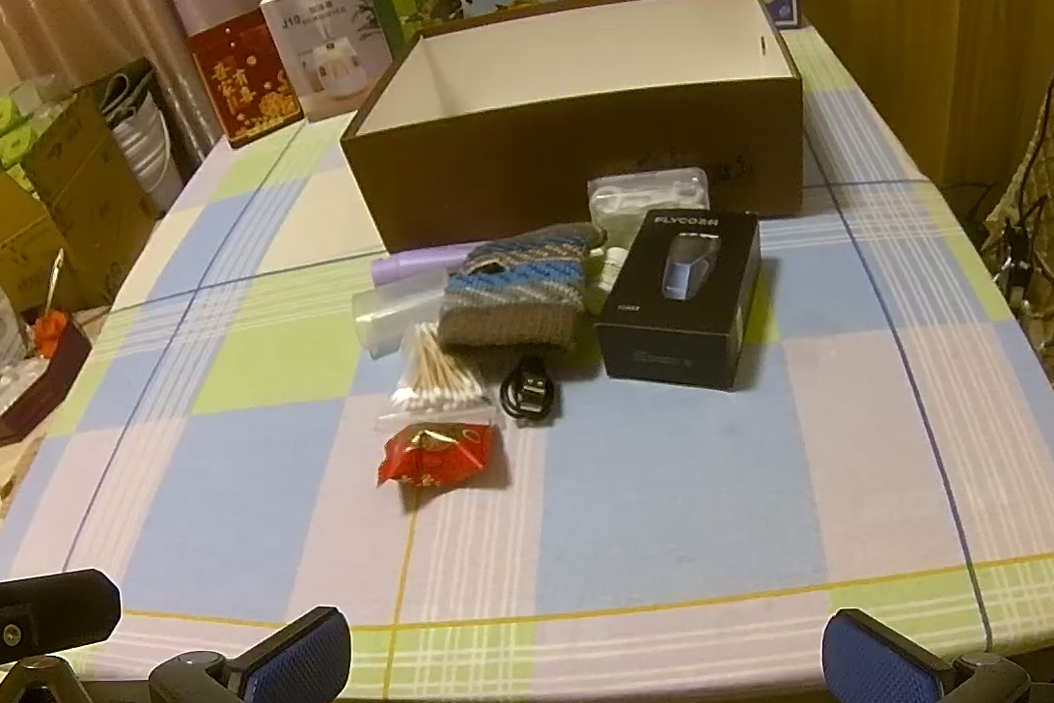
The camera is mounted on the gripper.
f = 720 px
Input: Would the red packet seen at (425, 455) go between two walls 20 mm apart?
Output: no
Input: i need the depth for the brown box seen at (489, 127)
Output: 481 mm
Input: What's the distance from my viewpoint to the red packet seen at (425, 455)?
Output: 408 mm
